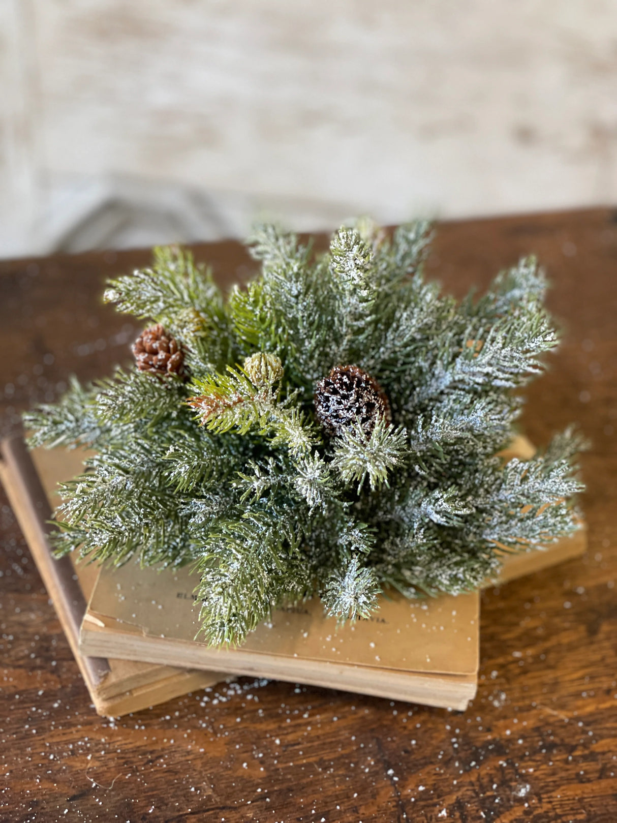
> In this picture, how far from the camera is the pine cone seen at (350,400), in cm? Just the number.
49.8
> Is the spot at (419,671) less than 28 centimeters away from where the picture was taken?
no
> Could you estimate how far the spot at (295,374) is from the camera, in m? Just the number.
0.536
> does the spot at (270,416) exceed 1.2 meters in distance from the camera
no
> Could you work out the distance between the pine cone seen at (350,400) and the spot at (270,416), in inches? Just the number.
1.5
